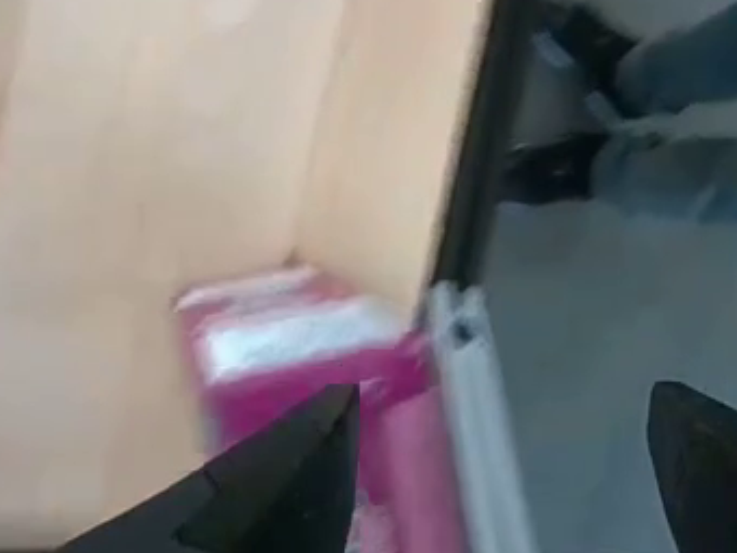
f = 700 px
How far to the left or right of where the gripper is pointing is the pink Raisin Bran box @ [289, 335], in centimetres? No need to be exact.
Should be 4 cm left.
What's the remaining forward stroke to the pink Raisin Bran box, in centimetres? No need to be exact.
Something like 3 cm.
